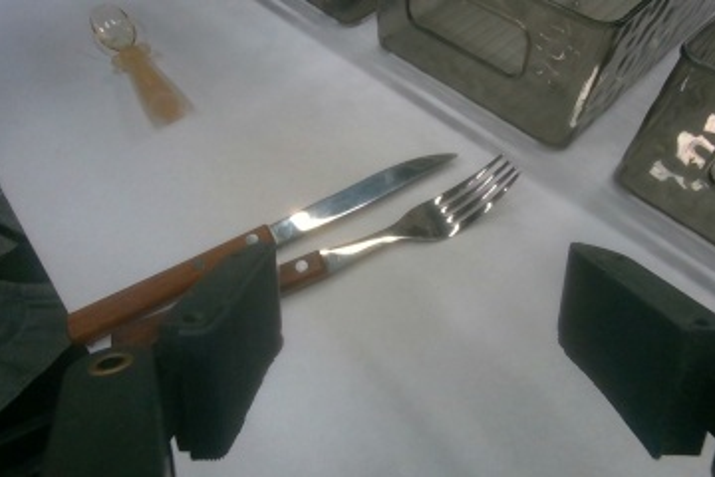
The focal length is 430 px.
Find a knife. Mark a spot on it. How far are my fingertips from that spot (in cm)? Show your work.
Where the fingertips would meet: pixel (415, 263), depth: about 11.2 cm
Knife: pixel (153, 293), depth: about 19.7 cm
Forward = object depth - fingertip depth = 19.7 - 11.2 = 8.5 cm
Right of the fingertips: about -11.3 cm
Down from the fingertips: about 1.9 cm
Total distance = sqrt(forward^2 + right^2 + down^2) = sqrt(8.5^2 + (-11.3)^2 + 1.9^2) = 14.3 cm
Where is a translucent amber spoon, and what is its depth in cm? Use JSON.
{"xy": [114, 28], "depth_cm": 32.8}
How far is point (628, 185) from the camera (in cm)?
22.2
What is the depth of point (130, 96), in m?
0.286
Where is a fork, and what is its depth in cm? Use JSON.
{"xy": [435, 221], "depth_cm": 21.9}
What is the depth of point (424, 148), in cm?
24.9
